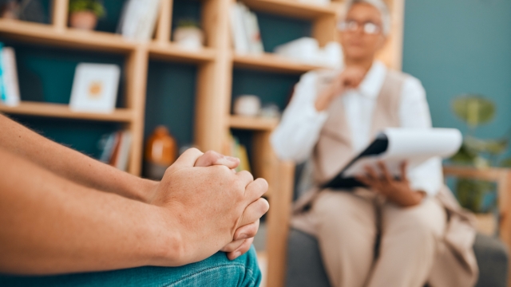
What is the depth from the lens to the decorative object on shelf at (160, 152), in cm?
233.6
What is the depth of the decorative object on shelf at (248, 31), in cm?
242.4
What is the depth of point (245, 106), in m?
2.533
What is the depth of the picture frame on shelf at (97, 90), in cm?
226.0
